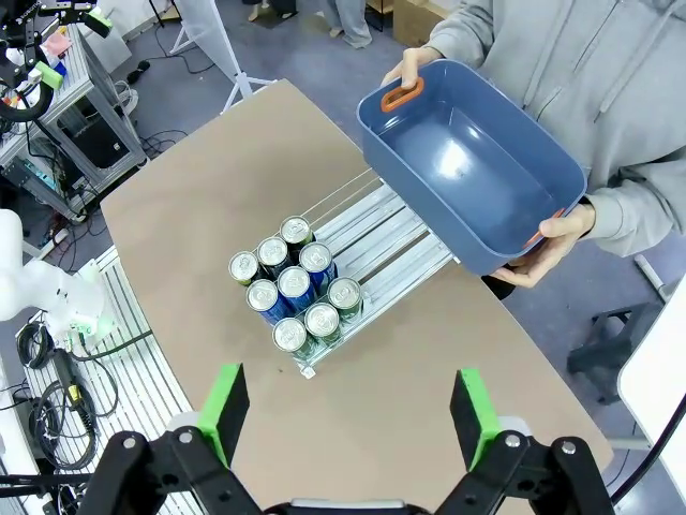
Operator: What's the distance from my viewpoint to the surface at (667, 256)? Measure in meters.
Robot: In this image, the depth of the surface at (667, 256) is roughly 1.59 metres.
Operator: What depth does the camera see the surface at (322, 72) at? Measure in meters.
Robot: The surface at (322, 72) sits 2.09 metres from the camera.
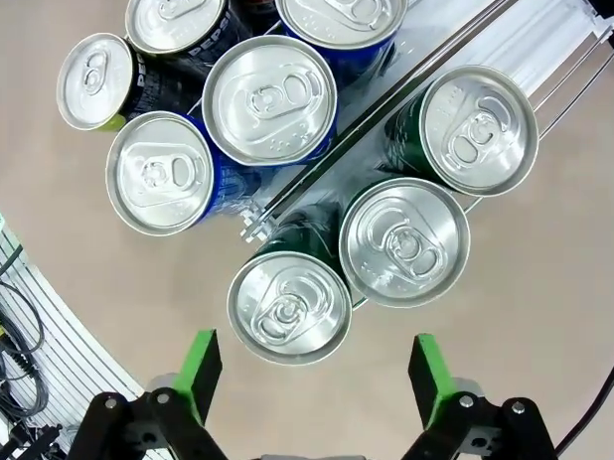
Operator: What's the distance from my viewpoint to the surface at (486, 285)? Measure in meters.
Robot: In this image, the depth of the surface at (486, 285) is roughly 0.28 metres.
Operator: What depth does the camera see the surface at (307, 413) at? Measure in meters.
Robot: The surface at (307, 413) sits 0.32 metres from the camera.
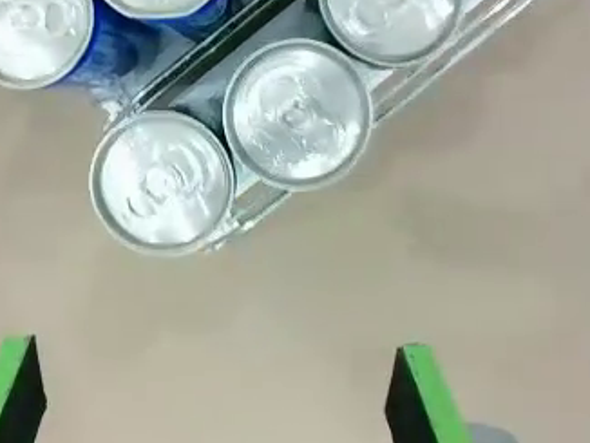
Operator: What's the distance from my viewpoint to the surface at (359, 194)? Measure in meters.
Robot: In this image, the depth of the surface at (359, 194) is roughly 0.37 metres.
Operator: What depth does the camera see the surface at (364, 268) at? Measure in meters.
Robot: The surface at (364, 268) sits 0.38 metres from the camera.
